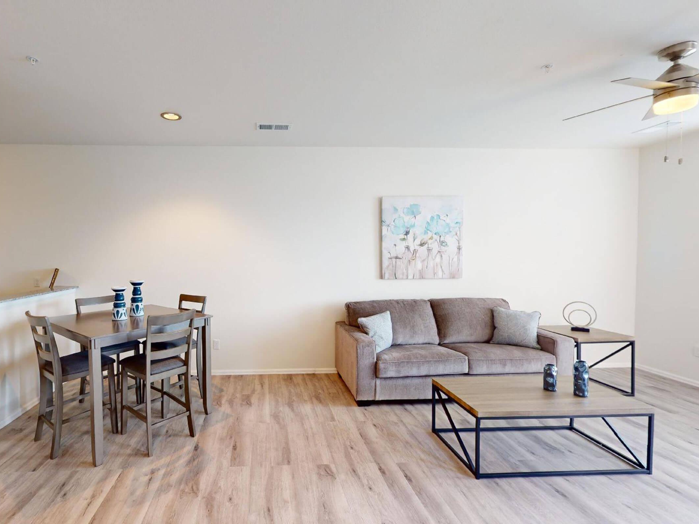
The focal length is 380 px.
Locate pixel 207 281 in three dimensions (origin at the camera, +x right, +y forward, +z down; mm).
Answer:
(-1605, 4263, 216)

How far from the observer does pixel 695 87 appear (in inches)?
87.6

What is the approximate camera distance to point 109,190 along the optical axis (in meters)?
4.16

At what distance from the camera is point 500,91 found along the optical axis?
9.38 ft

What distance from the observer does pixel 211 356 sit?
3.37 m

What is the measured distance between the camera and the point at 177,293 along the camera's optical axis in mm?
4245

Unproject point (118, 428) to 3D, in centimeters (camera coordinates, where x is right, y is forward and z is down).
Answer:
(-176, 287, 127)

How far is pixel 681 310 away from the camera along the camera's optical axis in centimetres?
411

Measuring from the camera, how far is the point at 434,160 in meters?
4.44

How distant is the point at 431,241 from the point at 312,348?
1.85 m

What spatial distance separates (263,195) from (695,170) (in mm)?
4595

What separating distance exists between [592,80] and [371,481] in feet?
10.1

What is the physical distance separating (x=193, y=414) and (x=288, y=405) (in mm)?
791

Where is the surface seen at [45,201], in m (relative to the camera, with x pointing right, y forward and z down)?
(-3.31, 4.10, -0.66)

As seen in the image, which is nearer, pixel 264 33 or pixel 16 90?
pixel 264 33

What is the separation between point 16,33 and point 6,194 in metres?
2.84

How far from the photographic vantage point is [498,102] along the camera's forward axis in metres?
3.08

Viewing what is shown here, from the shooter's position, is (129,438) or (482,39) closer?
(482,39)

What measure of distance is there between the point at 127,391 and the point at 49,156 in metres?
2.95

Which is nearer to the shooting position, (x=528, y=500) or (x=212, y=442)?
(x=528, y=500)

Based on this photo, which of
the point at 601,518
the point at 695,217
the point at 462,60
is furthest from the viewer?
the point at 695,217

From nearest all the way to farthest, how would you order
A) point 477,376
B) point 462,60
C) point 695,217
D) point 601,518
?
point 601,518
point 462,60
point 477,376
point 695,217

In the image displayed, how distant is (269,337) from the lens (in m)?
4.33
